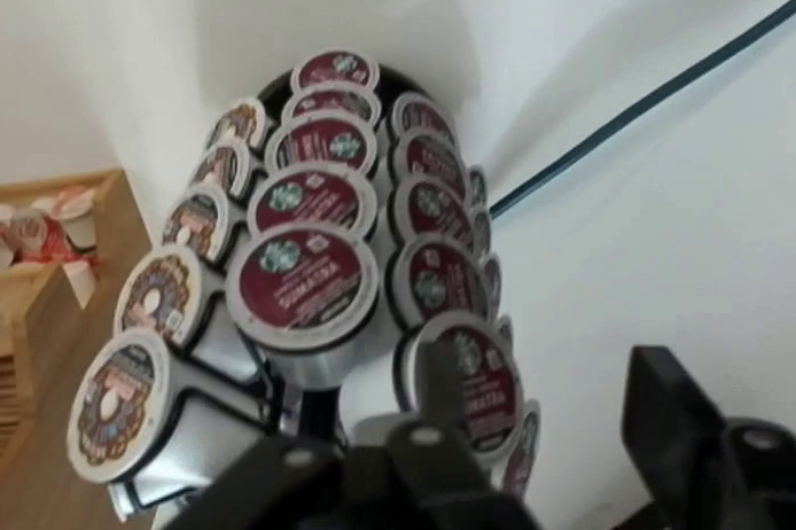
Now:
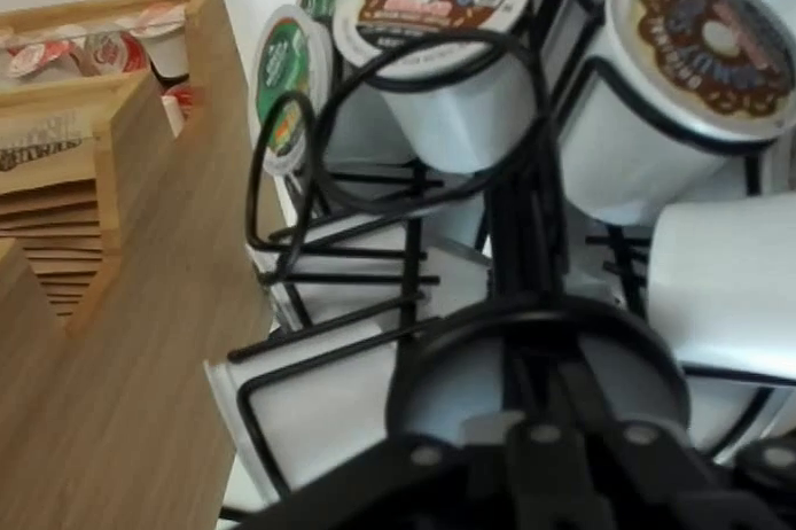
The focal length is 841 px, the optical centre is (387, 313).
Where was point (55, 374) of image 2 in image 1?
out of view
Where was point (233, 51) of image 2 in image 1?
[137, 224]
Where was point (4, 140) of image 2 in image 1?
out of view
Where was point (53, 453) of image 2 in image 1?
out of view
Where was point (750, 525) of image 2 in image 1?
on the gripper
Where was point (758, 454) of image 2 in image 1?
on the gripper
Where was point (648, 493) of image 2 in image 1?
on the gripper
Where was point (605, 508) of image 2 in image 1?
on the gripper
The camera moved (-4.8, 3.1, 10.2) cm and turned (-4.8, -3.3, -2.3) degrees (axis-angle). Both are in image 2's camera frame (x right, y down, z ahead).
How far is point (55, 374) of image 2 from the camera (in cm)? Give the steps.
Match in image 1: out of view, so can't triangulate
Estimated depth ≈ 26.2 cm
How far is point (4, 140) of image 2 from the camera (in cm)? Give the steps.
Match in image 1: out of view, so can't triangulate
Estimated depth ≈ 35.3 cm
